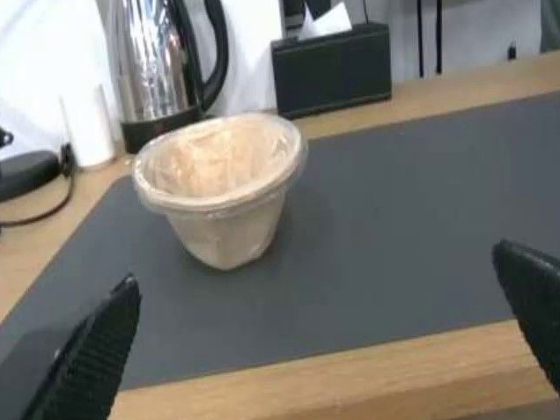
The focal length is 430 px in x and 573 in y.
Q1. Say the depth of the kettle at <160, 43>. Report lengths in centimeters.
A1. 69

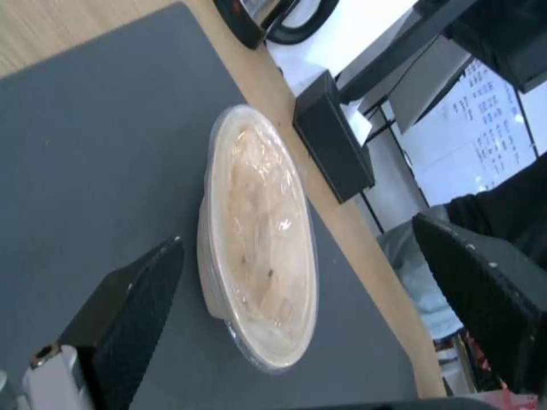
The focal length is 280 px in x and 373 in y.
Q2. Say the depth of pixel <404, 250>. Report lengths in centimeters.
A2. 120

